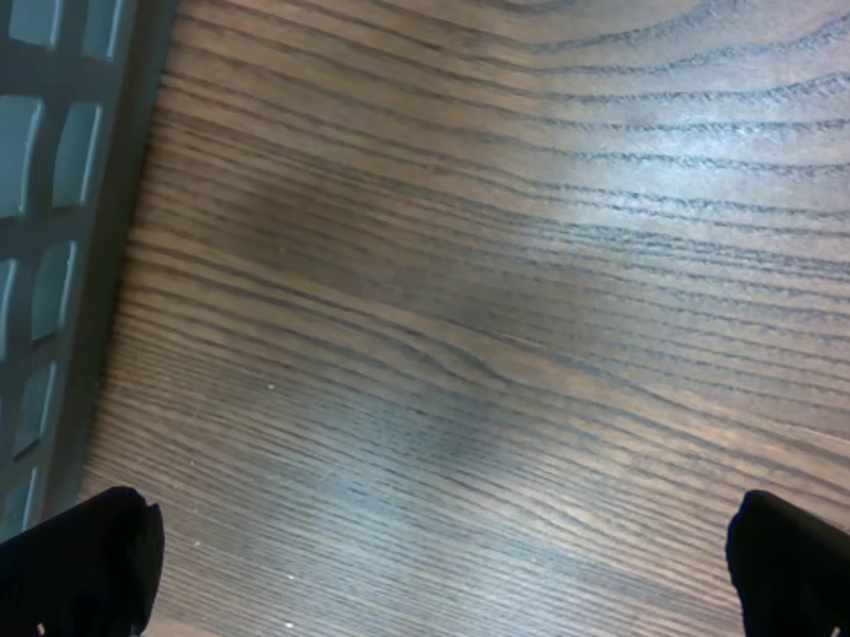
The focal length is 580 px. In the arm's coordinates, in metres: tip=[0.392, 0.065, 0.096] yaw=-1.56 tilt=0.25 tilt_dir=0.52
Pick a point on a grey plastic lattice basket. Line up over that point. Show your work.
Grey plastic lattice basket: at (7, 82)
Where the gripper would land: (459, 347)
Offset right in the image ≈ -0.082 m
Offset up in the image ≈ 0.072 m
Image right, in the arm's axes = (cos(yaw), sin(yaw)) = (cos(-1.56), sin(-1.56)) = (0.011, -1.000)
Image up, in the arm's axes = (-sin(yaw), cos(yaw)) = (1.000, 0.011)
Move = offset right · image right + offset up · image up = -0.082 · (0.011, -1.000) + 0.072 · (1.000, 0.011) = (0.071, 0.083) m
New position = tip + move = (0.392, 0.065) + (0.071, 0.083) = (0.463, 0.148) m
Distance to move = √(0.071² + 0.083²) = 0.109 m
Already lined up (within 0.02 m)? 0.109 ≥ 0.02, so no
